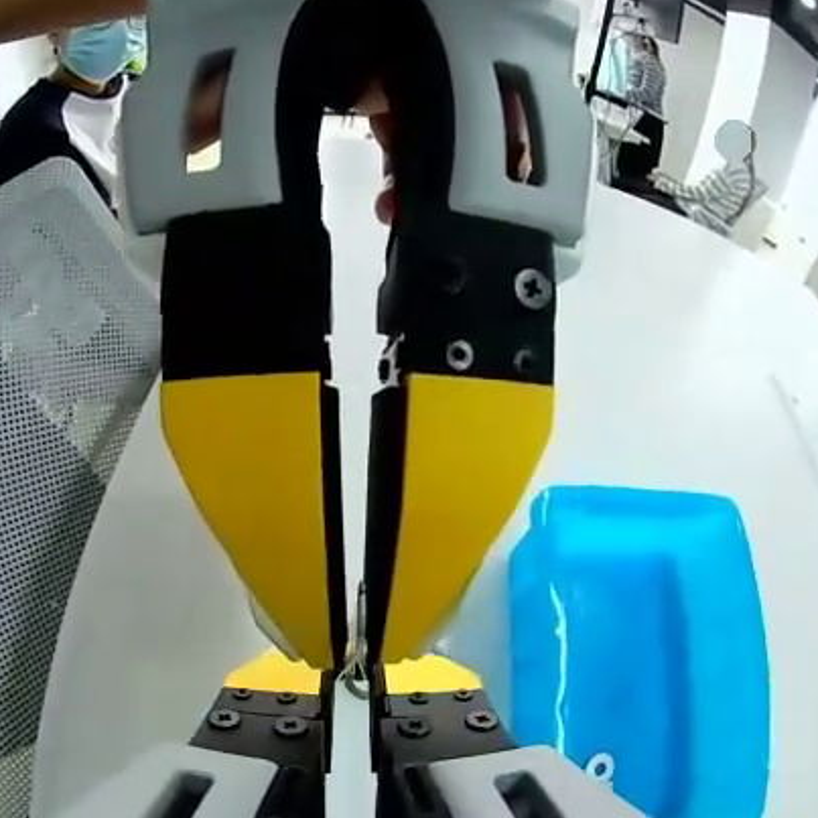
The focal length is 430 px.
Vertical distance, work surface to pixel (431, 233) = 16.0 cm
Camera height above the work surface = 18.5 cm
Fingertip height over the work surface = 4.7 cm
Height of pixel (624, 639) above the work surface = 0.0 cm
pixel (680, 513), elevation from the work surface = 4.4 cm
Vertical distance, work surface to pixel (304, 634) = 12.0 cm
